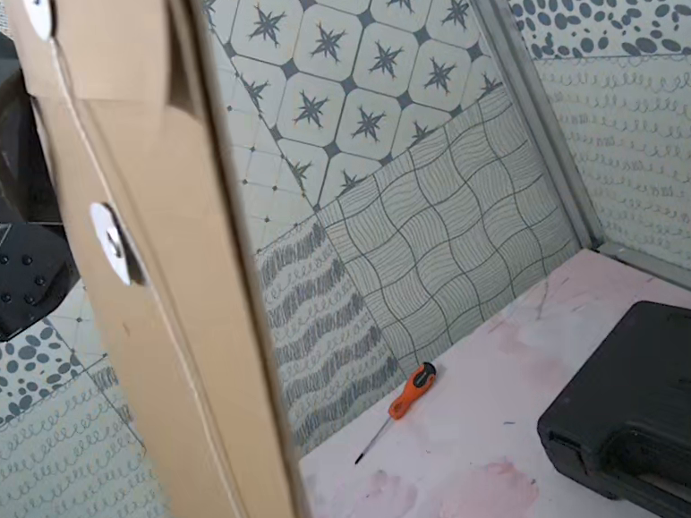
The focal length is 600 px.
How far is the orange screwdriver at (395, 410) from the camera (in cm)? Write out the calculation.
True span ≈ 15.4 cm
Endpoints: (354, 461), (433, 366)
Apparent span = √((433 − 354)² + (461 − 366)²) = 124 px
Depth = focal length × true span ÷ apparent span = 600 × 15.4 ÷ 124 = 74.5 cm
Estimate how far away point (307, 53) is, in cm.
75.9
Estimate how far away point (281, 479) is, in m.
0.092
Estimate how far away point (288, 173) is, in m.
0.785
